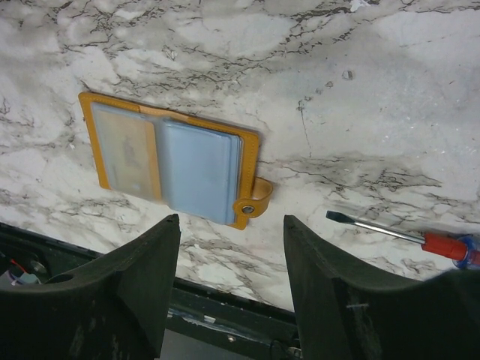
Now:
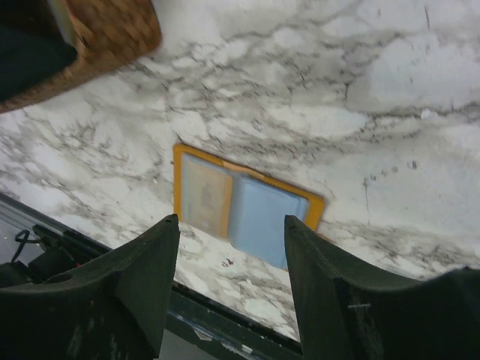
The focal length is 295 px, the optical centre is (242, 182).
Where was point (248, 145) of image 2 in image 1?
[164, 81]
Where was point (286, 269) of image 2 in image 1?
[231, 224]
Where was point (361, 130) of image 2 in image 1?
[287, 39]
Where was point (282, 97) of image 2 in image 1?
[191, 11]
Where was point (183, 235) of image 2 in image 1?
[117, 205]
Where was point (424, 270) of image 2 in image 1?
[373, 200]
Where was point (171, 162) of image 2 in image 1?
[83, 118]
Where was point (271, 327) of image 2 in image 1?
[229, 291]
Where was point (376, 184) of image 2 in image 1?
[311, 106]
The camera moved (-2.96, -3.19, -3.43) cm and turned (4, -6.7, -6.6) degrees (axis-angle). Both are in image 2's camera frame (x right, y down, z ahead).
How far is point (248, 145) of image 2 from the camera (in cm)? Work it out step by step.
In image 1: (164, 81)
Lens distortion: small
Without the rotation = (164, 81) rotated by (-4, 6.7, 6.6) degrees = (212, 99)
Shift in y = 99 - 145 = -46 px
Pixels from centre = 99 - 182 = -83 px
Depth = (focal length * move down - pixels from centre * move ahead) / shift = (295 * (-3.19) - (-83) * (-3.43)) / (-46) = (-941.05 - 284.69) / (-46) = -1225.74 / (-46) = 26.6 cm
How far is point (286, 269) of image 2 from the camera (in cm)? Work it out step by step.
In image 1: (231, 224)
Lens distortion: small
Without the rotation = (231, 224) rotated by (-4, 6.7, 6.6) degrees = (260, 246)
Shift in x = 260 - 286 = -26 px
Pixels from centre = 260 - 242 = 18 px
Depth = (focal length * move right - pixels from centre * move ahead) / shift = (295 * (-2.96) - 18 * (-3.43)) / (-26) = (-873.2 - (-61.74)) / (-26) = -811.46 / (-26) = 31.2 cm
